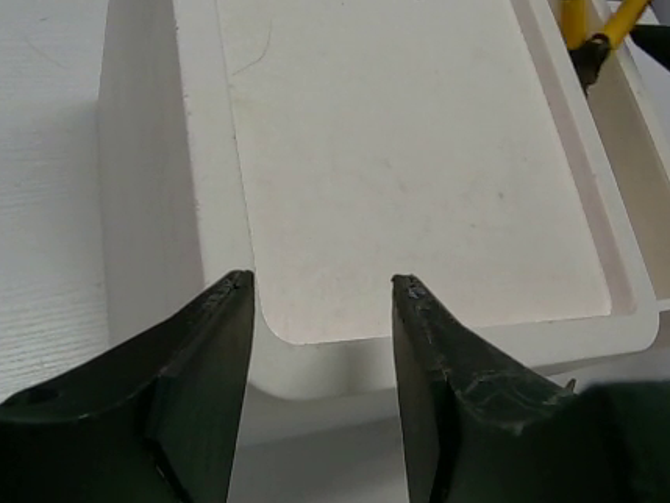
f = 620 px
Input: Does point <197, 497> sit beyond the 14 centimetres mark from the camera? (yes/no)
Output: no
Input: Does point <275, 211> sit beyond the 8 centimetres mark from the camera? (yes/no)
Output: yes
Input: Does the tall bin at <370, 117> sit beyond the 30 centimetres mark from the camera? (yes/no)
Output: no
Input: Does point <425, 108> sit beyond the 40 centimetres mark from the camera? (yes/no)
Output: no
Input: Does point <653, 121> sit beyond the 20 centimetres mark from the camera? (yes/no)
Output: yes
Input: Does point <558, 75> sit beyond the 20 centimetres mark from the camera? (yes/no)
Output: yes
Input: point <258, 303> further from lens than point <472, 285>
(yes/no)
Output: no
